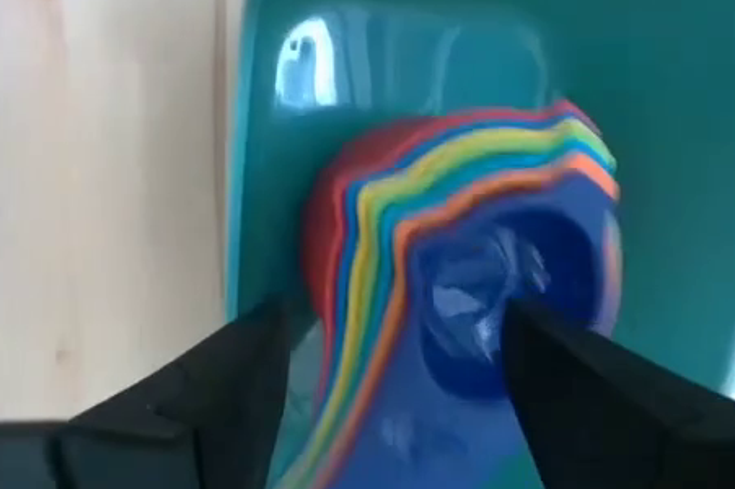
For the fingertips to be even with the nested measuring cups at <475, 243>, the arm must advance 0.7 centimeters.
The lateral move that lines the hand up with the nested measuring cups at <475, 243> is 1.6 centimeters right.
